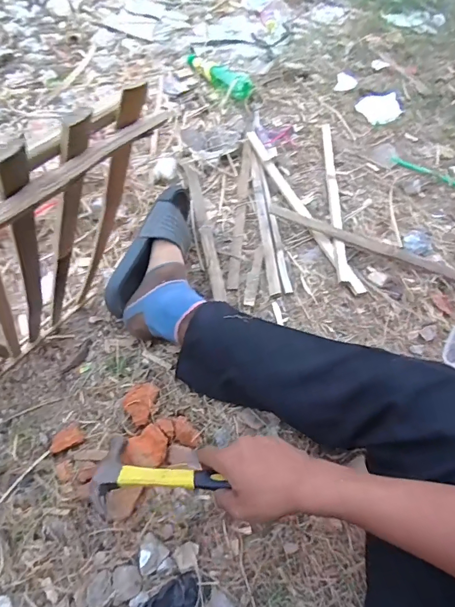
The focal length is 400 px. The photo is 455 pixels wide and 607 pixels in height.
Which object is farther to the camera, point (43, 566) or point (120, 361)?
point (120, 361)

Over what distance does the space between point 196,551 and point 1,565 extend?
0.769 ft

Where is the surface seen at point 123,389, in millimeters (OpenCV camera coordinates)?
(-157, 129, 601)

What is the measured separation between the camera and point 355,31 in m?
1.20

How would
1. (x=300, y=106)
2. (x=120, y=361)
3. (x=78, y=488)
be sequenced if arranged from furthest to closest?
(x=300, y=106)
(x=120, y=361)
(x=78, y=488)

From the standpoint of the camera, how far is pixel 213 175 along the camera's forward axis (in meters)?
0.86

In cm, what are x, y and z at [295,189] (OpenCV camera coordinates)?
(14.5, -24.5, 85.7)

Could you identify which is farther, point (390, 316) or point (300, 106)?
point (300, 106)

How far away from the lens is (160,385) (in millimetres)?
591

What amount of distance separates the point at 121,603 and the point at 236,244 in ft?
1.85

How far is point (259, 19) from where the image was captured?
1.24 meters

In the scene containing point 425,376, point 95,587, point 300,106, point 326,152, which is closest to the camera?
point 425,376

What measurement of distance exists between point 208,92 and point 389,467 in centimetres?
99.3

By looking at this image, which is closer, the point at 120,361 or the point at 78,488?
the point at 78,488

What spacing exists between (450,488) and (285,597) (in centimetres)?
25.2

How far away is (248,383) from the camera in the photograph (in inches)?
20.95

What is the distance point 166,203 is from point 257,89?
1.882 ft

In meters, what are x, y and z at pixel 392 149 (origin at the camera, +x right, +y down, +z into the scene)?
(0.370, -0.347, 0.898)

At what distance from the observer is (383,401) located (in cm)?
40.9

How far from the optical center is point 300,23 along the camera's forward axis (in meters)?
1.25

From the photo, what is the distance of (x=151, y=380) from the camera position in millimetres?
599

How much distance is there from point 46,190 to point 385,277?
586mm

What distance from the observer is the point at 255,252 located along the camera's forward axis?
73.2 centimetres
